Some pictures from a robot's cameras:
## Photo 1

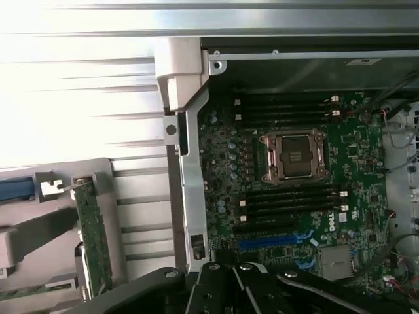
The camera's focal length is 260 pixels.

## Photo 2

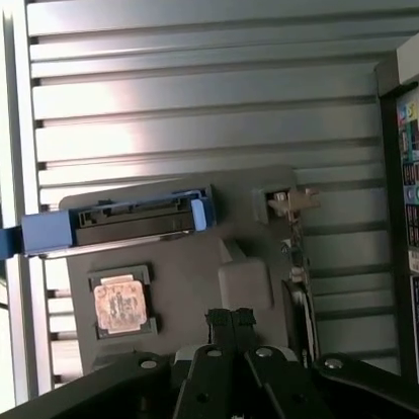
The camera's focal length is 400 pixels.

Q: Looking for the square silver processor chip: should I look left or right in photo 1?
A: right
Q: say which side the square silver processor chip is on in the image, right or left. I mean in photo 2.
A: left
